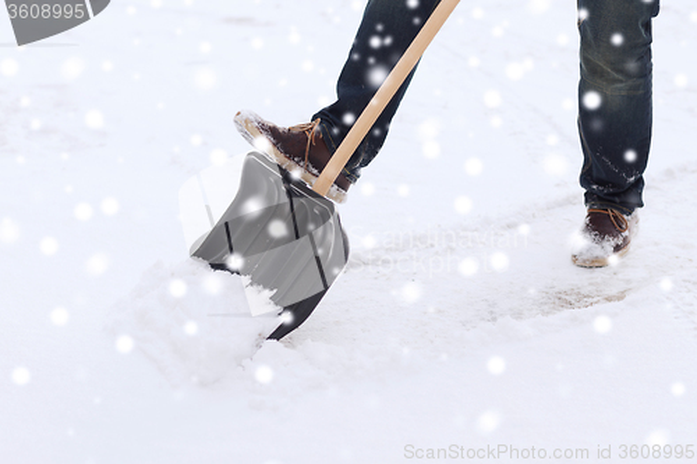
Edge to edge, the brown leather boot at 293,149 spans 0.4 ft.
In the real world, the longest dimension of the brown leather boot at 293,149 is about 0.9 ft.
The straight-line distance between the boot sole at 282,158 and the brown leather boot at 293,149 is 0.1 ft.
In the real world, the longest dimension of the boot sole at 282,158 is about 0.9 ft.
The boot sole at 282,158 is at a depth of 5.7 ft.
